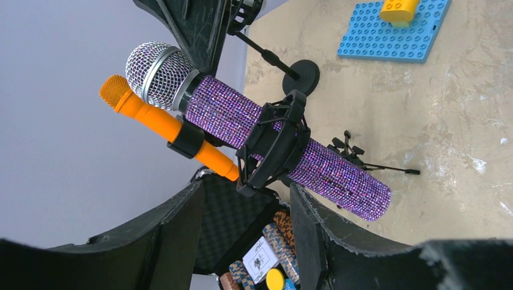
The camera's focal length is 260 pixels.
Operator: Towing the orange microphone seen at (118, 96) and the purple glitter microphone seen at (166, 81) away from the lens together, is the purple glitter microphone seen at (166, 81) the trailing one?
Robot: yes
Operator: By the rule that equal-sized things look smaller with distance, which of two equal-sized objects at these positions would seem smallest, the orange microphone seen at (118, 96) or the purple glitter microphone seen at (166, 81)?
Robot: the orange microphone
Operator: From the camera's view, which side of the gripper is the orange microphone seen at (118, 96) on, right or left?
Robot: left
Operator: Which of the gripper's sides, right or left, faces the purple glitter microphone seen at (166, 81) from the wrist camera's view?
Robot: left
